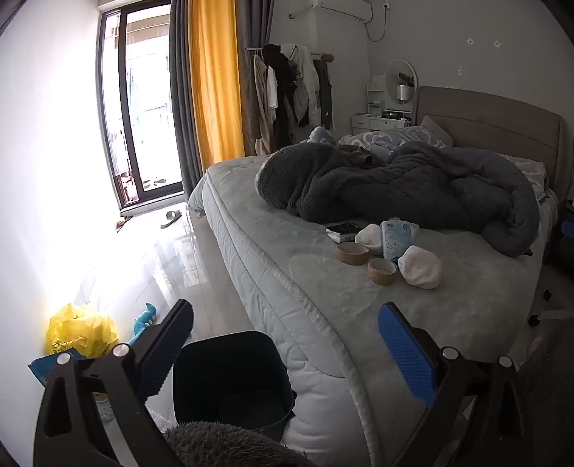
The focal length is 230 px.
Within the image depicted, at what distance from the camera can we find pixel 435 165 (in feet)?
1.87

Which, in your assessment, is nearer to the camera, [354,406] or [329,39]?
[354,406]

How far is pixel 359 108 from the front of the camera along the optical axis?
2438mm

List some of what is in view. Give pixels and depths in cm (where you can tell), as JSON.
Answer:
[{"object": "blue toy", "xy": [146, 319], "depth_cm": 78.8}, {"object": "pale blue tissue pack", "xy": [396, 240], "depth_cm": 35.9}, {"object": "dark bin", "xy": [229, 380], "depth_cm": 51.4}, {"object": "slipper", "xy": [171, 218], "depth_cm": 171.0}, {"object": "white crumpled wad", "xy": [420, 266], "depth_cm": 30.2}, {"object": "yellow plastic bag", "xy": [82, 331]}]

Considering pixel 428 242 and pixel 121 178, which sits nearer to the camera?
pixel 428 242

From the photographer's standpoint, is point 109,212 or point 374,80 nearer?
point 109,212

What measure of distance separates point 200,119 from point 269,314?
1.86 m

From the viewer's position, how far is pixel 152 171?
2036mm

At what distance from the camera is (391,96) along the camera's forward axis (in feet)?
6.99

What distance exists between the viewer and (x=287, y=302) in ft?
1.17

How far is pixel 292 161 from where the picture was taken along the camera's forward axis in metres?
0.54

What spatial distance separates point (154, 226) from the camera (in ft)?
5.37

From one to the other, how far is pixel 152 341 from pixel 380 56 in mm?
3149

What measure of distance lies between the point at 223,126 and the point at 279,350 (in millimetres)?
1942

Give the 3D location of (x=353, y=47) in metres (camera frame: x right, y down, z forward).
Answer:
(0.810, -2.236, 2.058)

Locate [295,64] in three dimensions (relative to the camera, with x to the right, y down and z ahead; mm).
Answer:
(79, -1542, 1720)

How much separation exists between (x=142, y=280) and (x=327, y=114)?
81.08 inches

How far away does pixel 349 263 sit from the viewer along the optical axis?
0.38m
